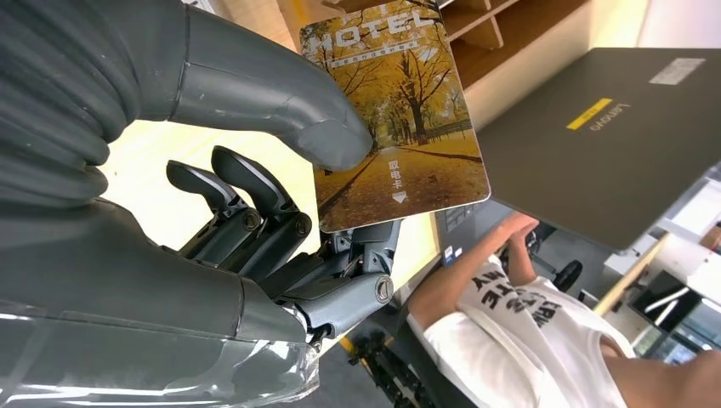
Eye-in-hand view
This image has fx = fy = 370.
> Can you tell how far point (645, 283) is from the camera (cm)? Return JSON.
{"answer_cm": 262.2}
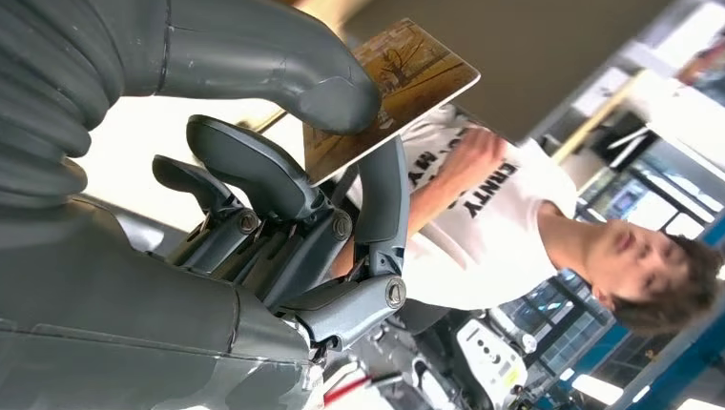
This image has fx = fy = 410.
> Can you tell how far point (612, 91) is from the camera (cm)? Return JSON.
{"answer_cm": 254.6}
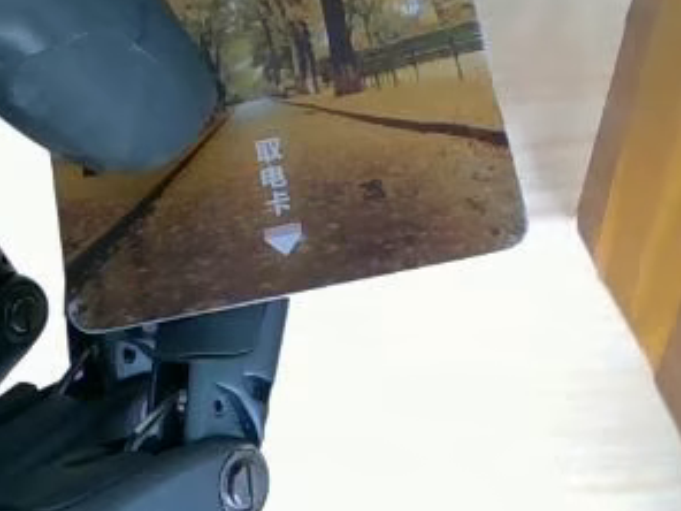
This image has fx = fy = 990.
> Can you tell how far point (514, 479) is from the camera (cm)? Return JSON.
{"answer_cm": 36.9}
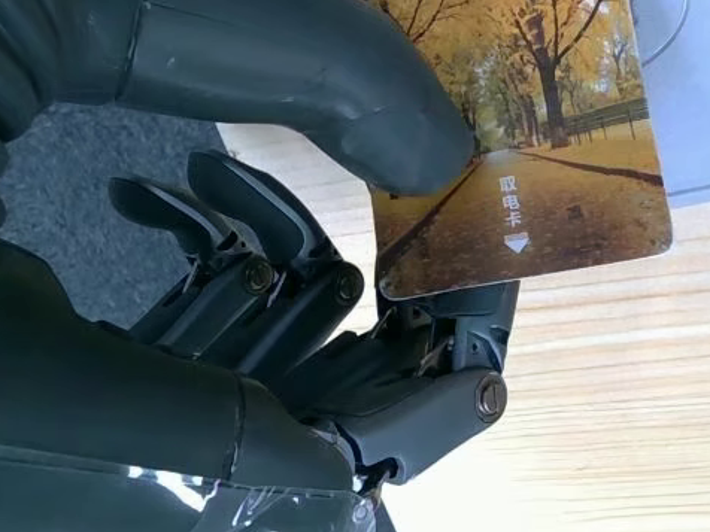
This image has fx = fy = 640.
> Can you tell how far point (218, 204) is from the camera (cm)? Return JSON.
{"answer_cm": 16.5}
